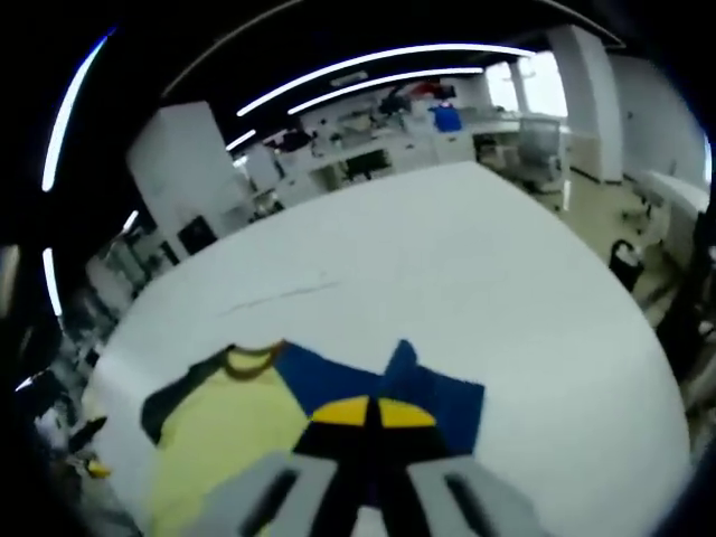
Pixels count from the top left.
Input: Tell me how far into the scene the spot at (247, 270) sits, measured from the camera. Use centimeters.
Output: 58.1 centimeters
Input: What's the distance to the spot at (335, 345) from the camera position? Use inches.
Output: 11.5 inches
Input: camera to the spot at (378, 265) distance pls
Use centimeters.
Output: 38.5 centimeters
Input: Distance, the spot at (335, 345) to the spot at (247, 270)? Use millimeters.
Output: 422 millimeters
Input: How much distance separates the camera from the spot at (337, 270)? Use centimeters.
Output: 42.0 centimeters
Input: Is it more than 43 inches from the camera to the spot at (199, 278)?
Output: no
